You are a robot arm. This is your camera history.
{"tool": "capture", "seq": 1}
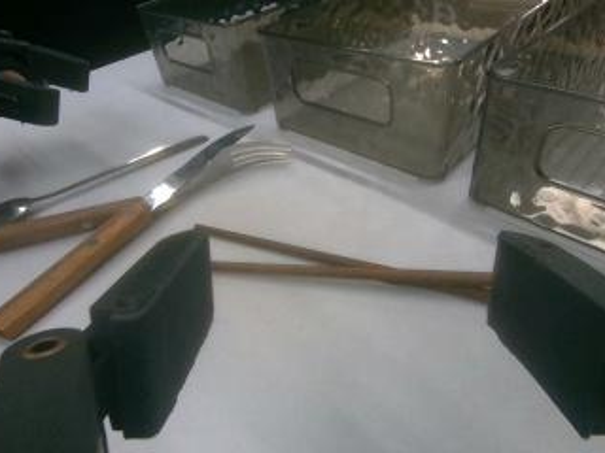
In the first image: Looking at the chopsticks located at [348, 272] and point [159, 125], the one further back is point [159, 125].
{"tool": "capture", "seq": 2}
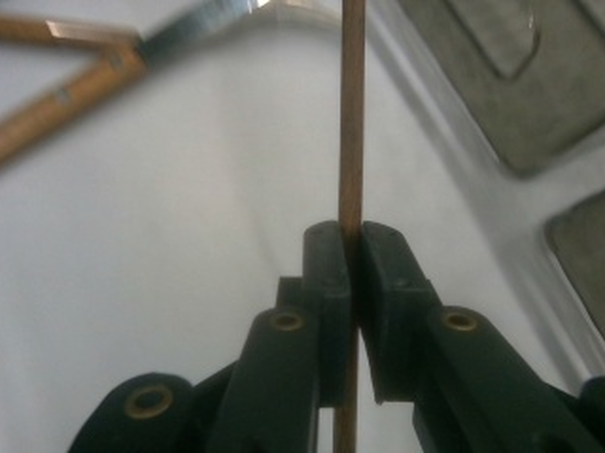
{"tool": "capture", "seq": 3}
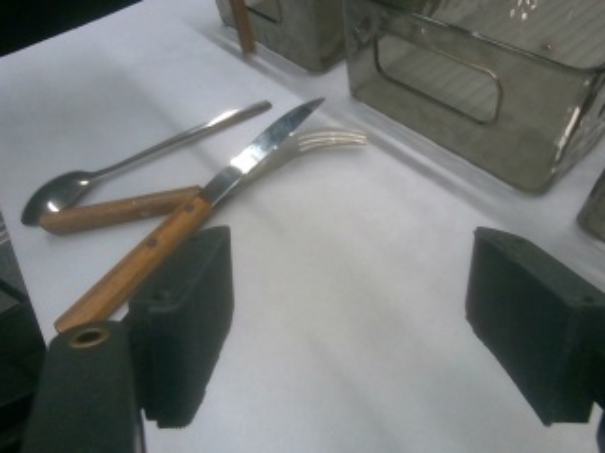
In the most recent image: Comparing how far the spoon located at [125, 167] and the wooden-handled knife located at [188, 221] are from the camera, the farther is the spoon.
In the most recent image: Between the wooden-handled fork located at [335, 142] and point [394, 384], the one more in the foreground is point [394, 384].
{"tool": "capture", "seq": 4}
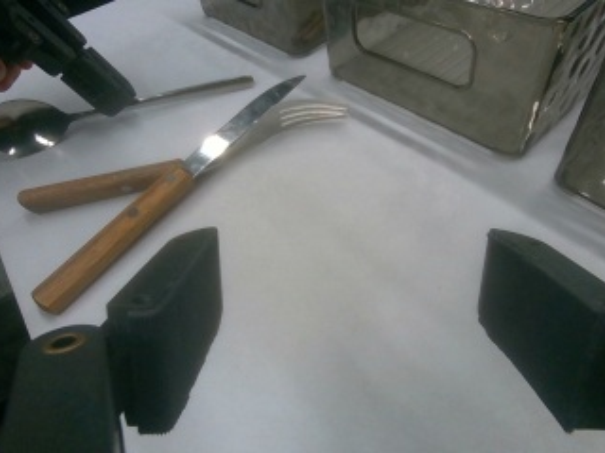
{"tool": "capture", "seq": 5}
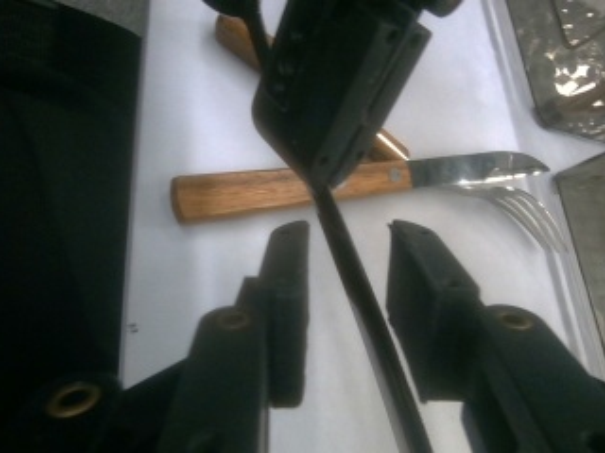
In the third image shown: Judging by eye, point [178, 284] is 3.0 inches from the camera.
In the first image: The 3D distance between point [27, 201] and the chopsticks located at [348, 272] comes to 9.1 inches.
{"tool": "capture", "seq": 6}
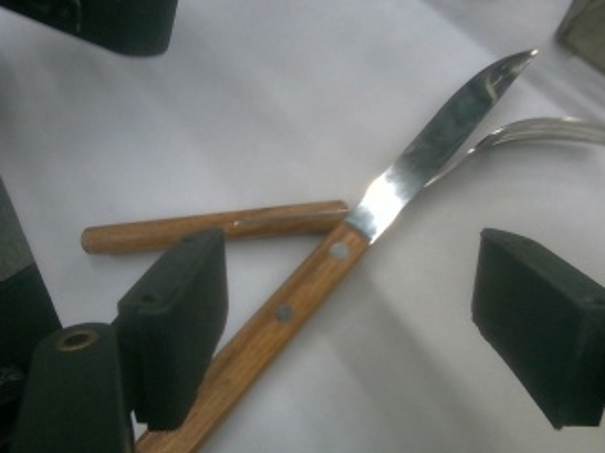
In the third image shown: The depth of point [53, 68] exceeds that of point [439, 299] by 7.7 inches.
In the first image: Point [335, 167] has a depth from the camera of 11.4 inches.
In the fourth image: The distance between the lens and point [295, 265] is 7.9 inches.
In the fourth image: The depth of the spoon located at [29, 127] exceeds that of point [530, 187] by 3.3 inches.
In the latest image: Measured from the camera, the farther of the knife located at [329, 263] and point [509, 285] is the knife located at [329, 263].
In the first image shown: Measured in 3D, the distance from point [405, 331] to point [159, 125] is 11.5 inches.
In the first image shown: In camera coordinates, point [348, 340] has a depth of 7.2 inches.
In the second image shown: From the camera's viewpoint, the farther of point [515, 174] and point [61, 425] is point [515, 174].
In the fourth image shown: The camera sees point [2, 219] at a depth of 10.0 inches.
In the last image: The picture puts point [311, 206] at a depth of 5.9 inches.
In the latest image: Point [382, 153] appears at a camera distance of 6.7 inches.
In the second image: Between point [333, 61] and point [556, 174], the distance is 4.7 inches.
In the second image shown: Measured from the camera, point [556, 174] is 7.4 inches away.
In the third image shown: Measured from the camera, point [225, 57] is 14.1 inches away.
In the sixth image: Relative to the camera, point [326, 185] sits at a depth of 6.6 inches.
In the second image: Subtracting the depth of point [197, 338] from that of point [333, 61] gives 1.5 inches.
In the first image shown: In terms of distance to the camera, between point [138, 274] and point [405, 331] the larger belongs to point [405, 331].
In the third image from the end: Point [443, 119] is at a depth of 9.4 inches.
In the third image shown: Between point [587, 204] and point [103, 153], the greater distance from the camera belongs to point [103, 153].
